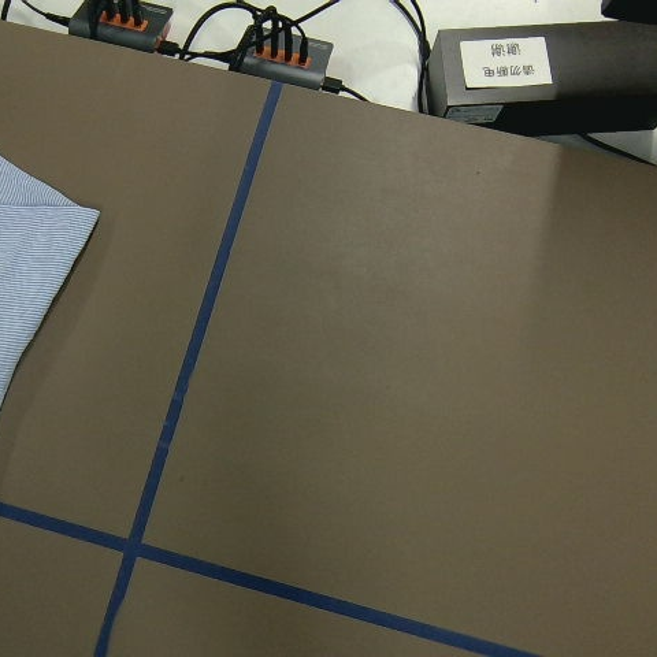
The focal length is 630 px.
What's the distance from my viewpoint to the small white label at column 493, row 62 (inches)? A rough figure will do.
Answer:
It's 23 in away.
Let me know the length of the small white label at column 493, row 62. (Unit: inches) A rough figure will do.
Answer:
around 3 in
